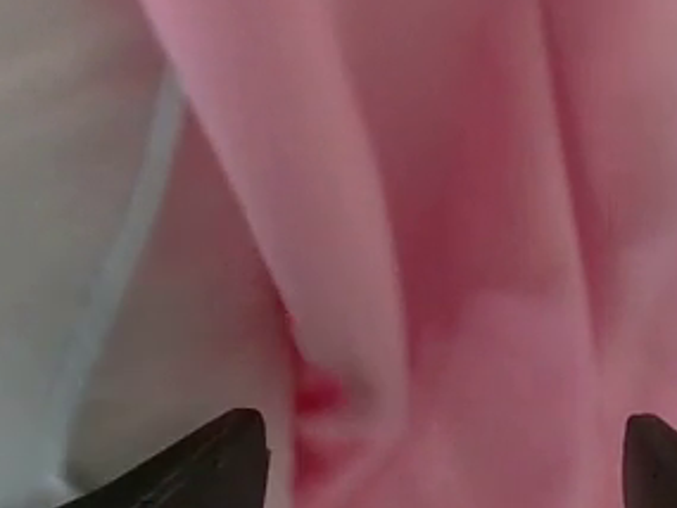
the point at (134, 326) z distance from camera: 5.8 in
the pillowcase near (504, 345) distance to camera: 6.5 in
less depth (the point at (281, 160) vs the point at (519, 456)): the point at (281, 160)
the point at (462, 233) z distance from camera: 6.3 in
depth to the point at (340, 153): 5.6 in
